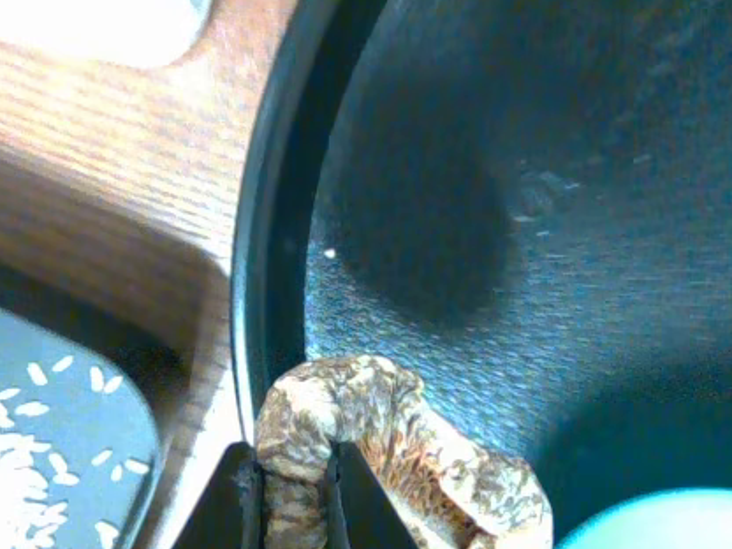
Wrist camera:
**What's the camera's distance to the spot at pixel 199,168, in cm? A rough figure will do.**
Roughly 16 cm.

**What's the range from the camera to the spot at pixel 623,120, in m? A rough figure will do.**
Roughly 0.15 m.

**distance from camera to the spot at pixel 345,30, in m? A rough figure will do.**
Roughly 0.14 m.

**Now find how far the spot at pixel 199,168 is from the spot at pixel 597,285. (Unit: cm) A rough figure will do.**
Roughly 11 cm.

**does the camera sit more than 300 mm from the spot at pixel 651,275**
No.

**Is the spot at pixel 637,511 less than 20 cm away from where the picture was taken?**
Yes.

